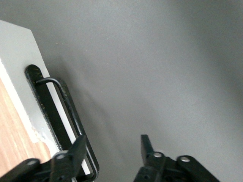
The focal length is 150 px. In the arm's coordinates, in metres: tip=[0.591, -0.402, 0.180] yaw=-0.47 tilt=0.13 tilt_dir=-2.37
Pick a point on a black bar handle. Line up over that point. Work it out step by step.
Black bar handle: pixel (68, 110)
Going straight down, the gripper lands at: (121, 102)
Offset right in the picture ≈ -0.062 m
Offset up in the picture ≈ 0.034 m (measured in the arm's xy plane; from this camera angle, the point appears below the landing spot)
Picture right, in the arm's axes = (cos(yaw), sin(yaw)) = (cos(-0.47), sin(-0.47)) = (0.892, -0.453)
Picture up, in the arm's axes = (-sin(yaw), cos(yaw)) = (0.453, 0.892)
Move = offset right · picture right + offset up · picture up = -0.062 · (0.892, -0.453) + 0.034 · (0.453, 0.892) = (-0.040, 0.058) m
Target = tip + move = (0.591, -0.402) + (-0.040, 0.058) = (0.551, -0.344) m
Length of the move = √((-0.040)² + 0.058²) = 0.070 m
Already lined up (within 0.02 m)? 0.070 ≥ 0.02, so no
